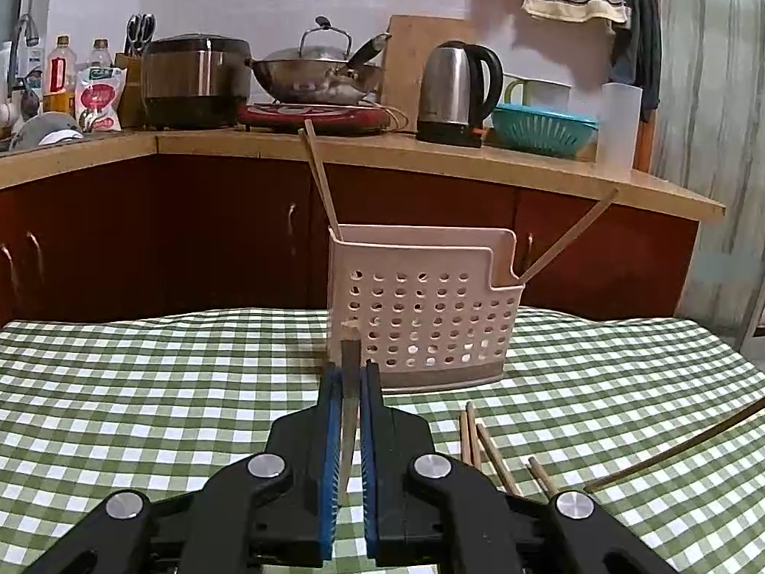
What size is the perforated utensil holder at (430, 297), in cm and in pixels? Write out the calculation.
Real span ≈ 15.5 cm
Edge pixels: (422, 388), (427, 227)
Span in the image = √((427 - 422)² + (388 - 227)²) = 161 px
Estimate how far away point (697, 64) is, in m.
1.18
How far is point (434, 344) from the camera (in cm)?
40.9
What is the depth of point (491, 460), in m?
0.33
